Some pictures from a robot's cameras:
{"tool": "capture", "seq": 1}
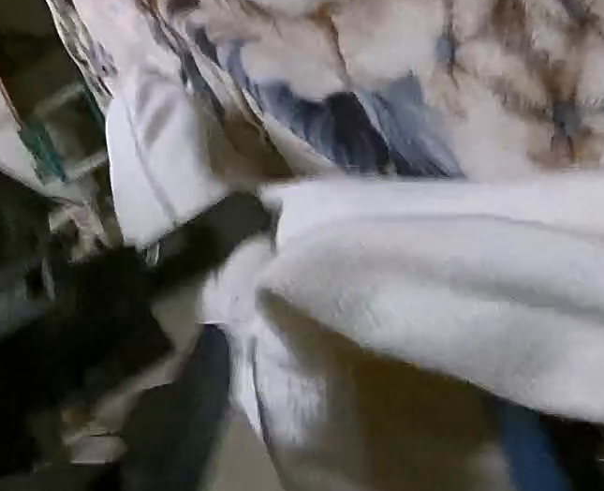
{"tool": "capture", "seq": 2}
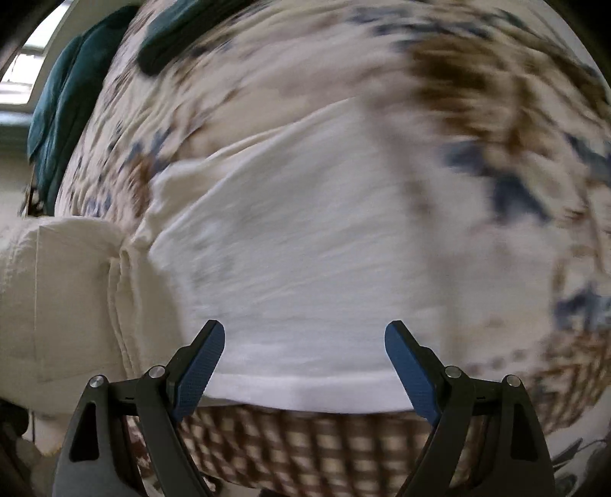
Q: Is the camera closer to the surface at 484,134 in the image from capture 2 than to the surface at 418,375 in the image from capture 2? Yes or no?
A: No.
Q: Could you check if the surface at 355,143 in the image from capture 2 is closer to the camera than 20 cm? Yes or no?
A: Yes.
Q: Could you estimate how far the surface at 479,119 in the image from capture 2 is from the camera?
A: Roughly 10.9 cm.
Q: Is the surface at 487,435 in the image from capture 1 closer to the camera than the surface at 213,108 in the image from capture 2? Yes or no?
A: Yes.
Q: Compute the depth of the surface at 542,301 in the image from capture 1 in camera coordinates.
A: Roughly 7.7 cm.
